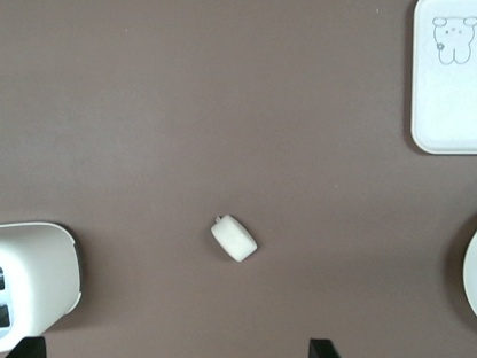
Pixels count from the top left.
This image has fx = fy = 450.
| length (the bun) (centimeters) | 7 |
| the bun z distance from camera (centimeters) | 59 |
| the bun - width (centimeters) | 4 |
